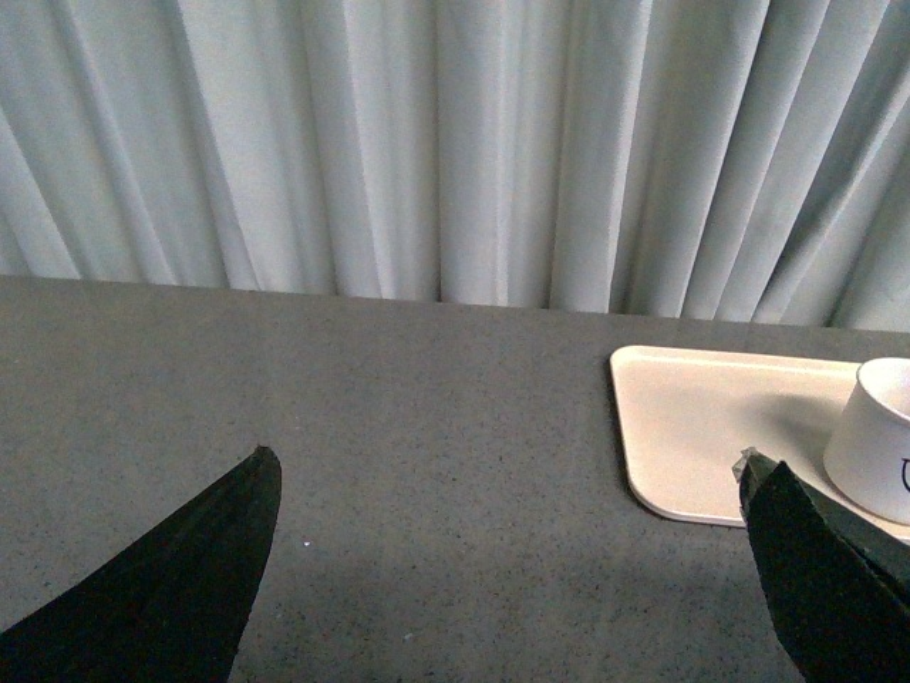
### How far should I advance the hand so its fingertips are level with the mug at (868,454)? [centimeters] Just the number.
22.0

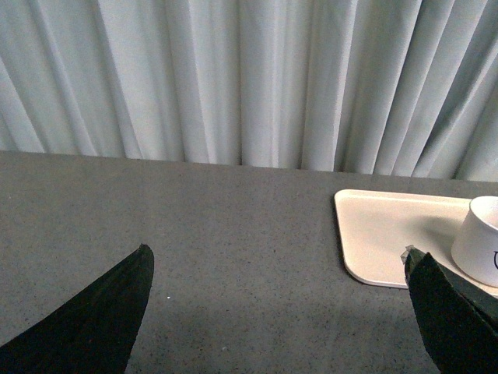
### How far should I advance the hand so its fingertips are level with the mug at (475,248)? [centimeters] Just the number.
22.0

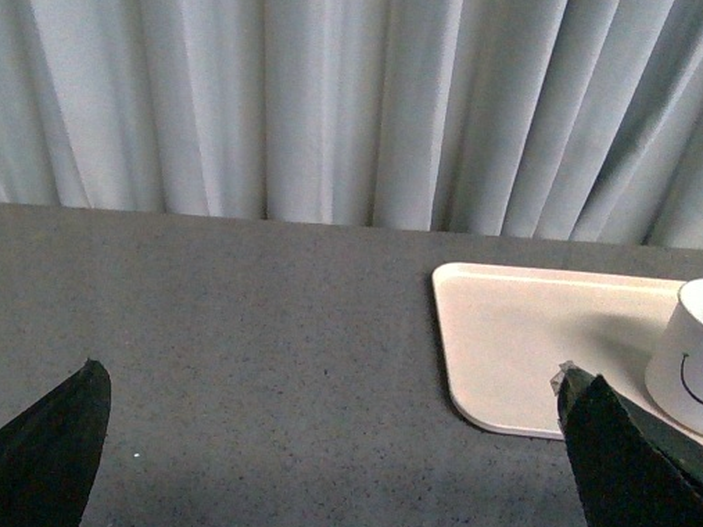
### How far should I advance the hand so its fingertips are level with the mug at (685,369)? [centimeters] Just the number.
21.7

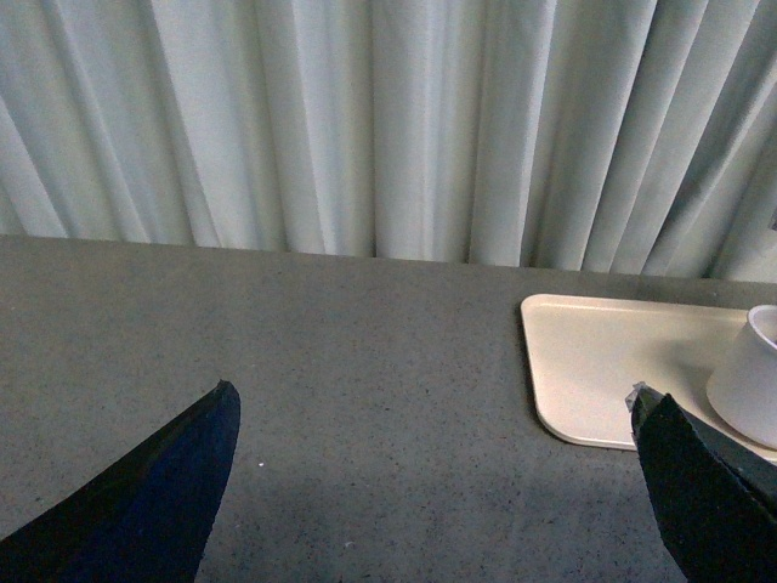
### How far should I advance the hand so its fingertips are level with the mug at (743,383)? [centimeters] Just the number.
21.9

